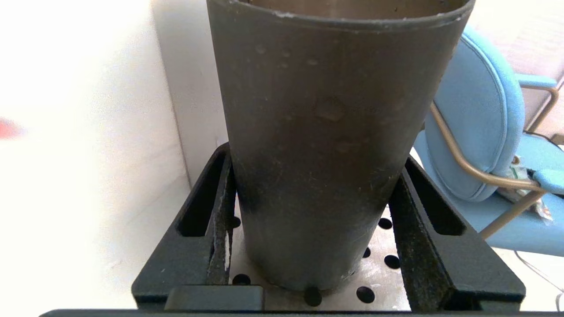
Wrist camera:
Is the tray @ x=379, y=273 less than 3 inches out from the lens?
nope
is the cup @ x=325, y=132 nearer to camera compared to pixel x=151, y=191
yep
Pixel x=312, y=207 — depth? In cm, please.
6.4 centimeters
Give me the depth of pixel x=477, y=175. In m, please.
0.573 meters
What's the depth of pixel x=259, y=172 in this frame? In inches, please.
2.5 inches
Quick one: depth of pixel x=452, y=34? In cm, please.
4.3 centimeters
